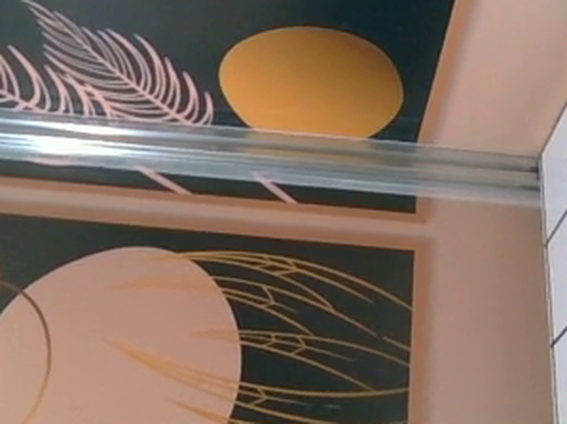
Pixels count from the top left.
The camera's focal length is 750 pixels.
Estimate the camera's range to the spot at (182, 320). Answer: 735 millimetres.
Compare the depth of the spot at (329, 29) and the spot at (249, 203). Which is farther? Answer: The spot at (249, 203).
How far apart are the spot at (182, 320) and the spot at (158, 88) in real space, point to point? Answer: 235 millimetres.
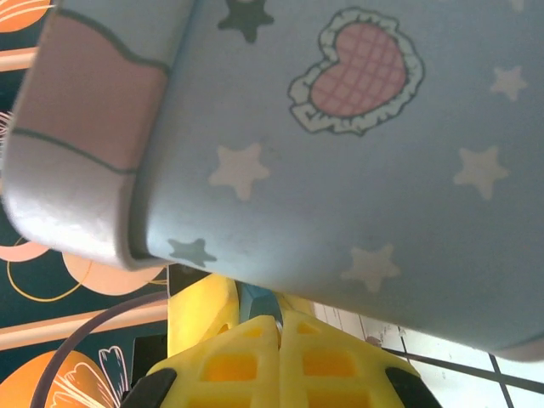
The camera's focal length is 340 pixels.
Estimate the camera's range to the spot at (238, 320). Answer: 105 millimetres.
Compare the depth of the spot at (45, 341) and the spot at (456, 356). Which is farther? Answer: The spot at (45, 341).
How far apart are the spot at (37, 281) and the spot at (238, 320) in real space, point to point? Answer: 806 millimetres.
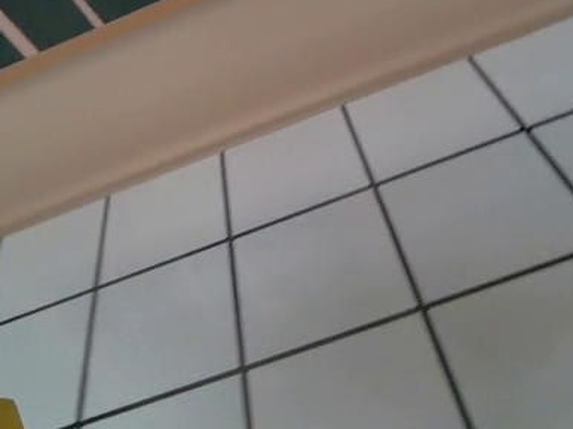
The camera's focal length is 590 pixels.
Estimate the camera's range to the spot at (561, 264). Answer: 289 millimetres.
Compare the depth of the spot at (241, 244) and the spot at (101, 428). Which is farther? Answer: The spot at (241, 244).
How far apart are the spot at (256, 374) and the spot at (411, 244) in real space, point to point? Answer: 112 millimetres.
